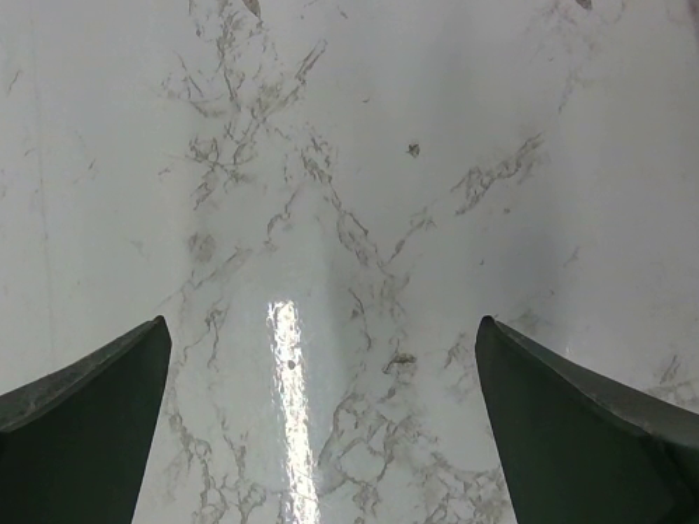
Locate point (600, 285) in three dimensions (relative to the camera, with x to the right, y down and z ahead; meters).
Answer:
(0.088, 0.008, 0.196)

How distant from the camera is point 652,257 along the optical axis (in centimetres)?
19.2

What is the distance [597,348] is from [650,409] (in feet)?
0.375

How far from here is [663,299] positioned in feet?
0.627

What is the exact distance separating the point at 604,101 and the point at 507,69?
0.117 ft

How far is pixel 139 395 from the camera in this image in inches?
4.92

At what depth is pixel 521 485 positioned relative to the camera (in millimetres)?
120

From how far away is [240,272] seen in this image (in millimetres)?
226

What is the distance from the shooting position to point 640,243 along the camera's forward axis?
193mm

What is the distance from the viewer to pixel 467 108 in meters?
0.207

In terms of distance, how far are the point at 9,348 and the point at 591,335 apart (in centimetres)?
25.4

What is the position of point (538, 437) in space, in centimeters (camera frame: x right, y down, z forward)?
(3.7, 3.5, 11.0)

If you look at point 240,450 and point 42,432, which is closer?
point 42,432

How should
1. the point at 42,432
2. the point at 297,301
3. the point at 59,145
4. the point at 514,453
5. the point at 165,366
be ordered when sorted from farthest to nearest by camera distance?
the point at 59,145
the point at 297,301
the point at 165,366
the point at 514,453
the point at 42,432

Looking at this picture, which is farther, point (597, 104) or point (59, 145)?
point (59, 145)

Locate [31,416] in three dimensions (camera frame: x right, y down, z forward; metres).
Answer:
(-0.050, 0.024, 0.083)

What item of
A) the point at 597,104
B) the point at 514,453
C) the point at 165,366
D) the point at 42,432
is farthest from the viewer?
the point at 597,104

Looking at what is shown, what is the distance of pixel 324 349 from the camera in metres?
0.218

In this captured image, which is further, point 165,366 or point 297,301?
point 297,301

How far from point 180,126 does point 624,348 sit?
0.195 meters

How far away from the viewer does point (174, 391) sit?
233 millimetres

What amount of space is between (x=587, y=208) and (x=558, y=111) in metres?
0.036

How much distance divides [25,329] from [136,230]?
0.076 m
